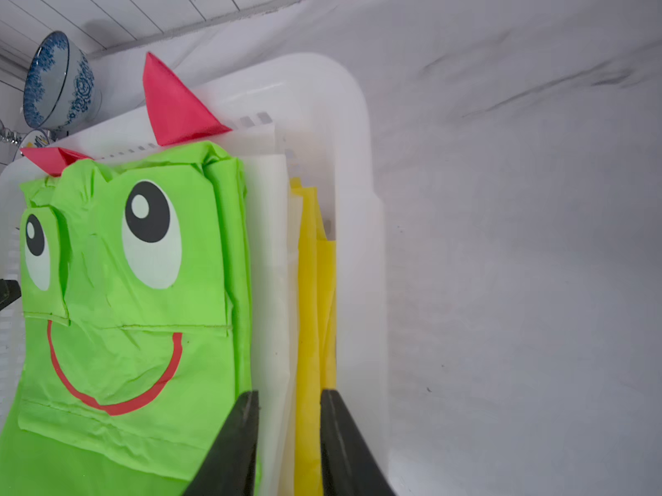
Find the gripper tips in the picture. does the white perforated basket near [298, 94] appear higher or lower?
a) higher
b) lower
a)
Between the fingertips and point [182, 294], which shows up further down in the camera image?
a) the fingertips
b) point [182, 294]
a)
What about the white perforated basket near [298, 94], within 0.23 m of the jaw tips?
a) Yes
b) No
a)
